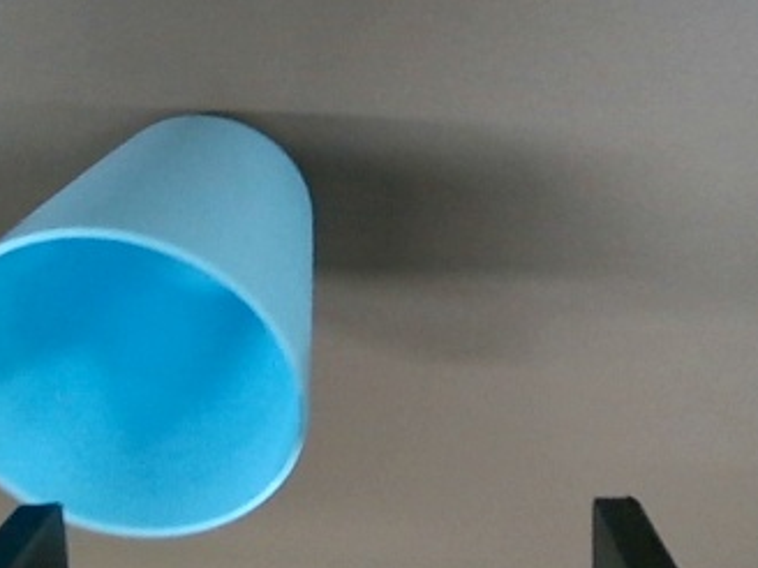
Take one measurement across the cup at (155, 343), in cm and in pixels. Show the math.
Real size ≈ 7.4 cm
Opposite edges: (46, 204), (273, 493)
Size in pixels = √((273 − 46)² + (493 − 204)²) = 367 px
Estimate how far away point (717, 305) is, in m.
0.255
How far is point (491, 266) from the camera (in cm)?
25.4
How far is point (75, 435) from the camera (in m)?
0.205
